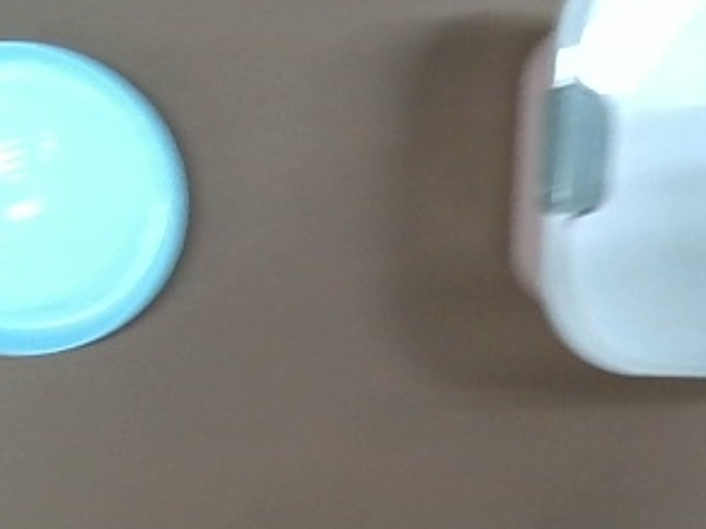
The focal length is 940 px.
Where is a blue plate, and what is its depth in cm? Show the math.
Position in the image: (13, 187)
Opposite edges: (14, 42), (14, 353)
Size in the image = 353 - 42 = 311 px
Actual size ≈ 18.6 cm
Depth = focal length * actual size / size in the image = 940 * 18.6 / 311 = 56.2 cm
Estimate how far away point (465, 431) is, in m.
0.662
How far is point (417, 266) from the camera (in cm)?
63.8
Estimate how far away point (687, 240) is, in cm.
51.5
